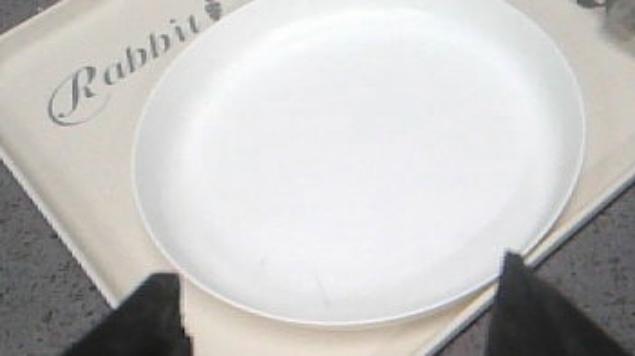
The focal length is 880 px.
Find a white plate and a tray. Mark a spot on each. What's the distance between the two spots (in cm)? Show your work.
White plate: pixel (369, 132), depth ≈ 37.7 cm
Tray: pixel (55, 91), depth ≈ 42.3 cm
Difference in the image plane ≈ 15.0 cm
Depth difference = 42.3 − 37.7 = 4.6 cm
Straight-line distance = √(difference in the image plane² + depth difference²) = √(15.0² + 4.6²) = 15.7 cm
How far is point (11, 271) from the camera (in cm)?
36.2
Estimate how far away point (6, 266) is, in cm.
36.4
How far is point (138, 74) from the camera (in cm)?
42.3
